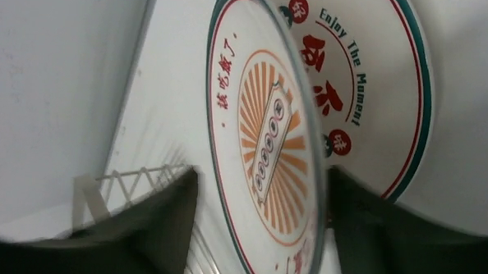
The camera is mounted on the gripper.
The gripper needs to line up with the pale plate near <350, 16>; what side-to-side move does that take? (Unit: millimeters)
right 49 millimeters

